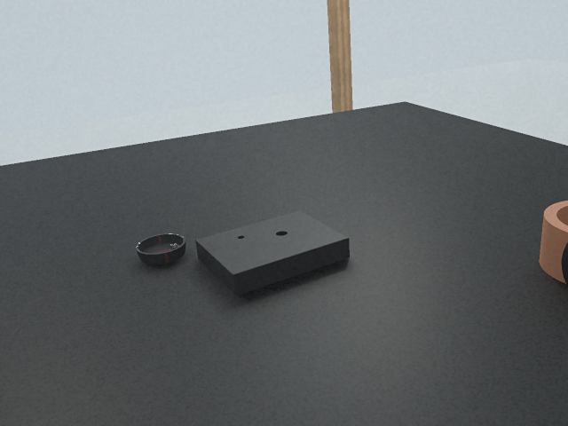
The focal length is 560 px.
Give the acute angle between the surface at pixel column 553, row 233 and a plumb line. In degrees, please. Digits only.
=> 0
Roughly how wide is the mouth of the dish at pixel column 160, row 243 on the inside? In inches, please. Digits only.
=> 2
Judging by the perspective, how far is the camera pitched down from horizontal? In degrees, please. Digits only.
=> 22
